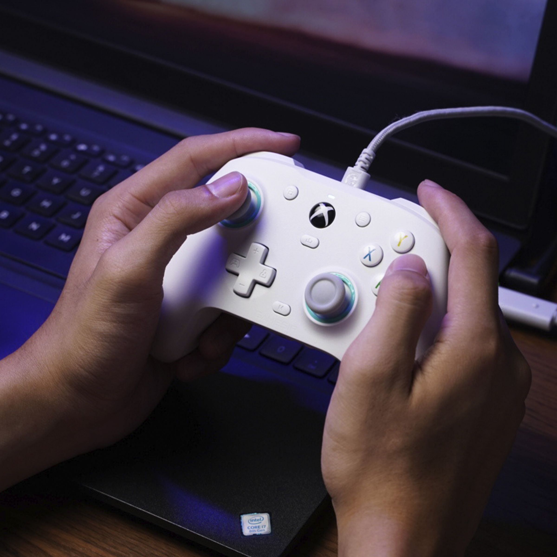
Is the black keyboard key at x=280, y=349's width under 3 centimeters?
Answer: yep
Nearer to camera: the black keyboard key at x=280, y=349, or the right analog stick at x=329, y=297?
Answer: the right analog stick
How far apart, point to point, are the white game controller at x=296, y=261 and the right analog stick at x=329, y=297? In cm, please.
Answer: 3.2 centimeters
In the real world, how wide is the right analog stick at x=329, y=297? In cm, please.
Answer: 2.4 centimeters
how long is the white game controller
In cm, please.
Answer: 13.7 centimeters
